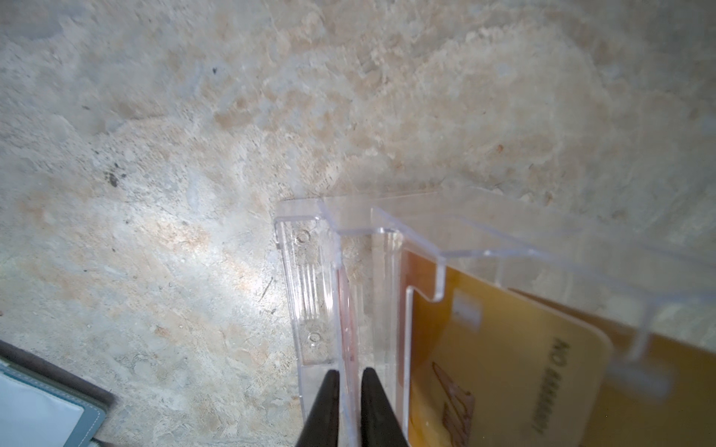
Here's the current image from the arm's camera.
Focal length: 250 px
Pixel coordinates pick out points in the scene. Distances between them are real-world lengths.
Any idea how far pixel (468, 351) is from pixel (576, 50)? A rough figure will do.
14 centimetres.
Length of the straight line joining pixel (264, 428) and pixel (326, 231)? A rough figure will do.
15 centimetres.
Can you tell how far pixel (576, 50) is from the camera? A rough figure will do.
11 centimetres.
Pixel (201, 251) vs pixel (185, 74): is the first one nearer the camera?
Nope.
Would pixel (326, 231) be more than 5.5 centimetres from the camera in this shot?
Yep.
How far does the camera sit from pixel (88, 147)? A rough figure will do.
12 centimetres.
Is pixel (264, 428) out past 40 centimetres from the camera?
Nope.
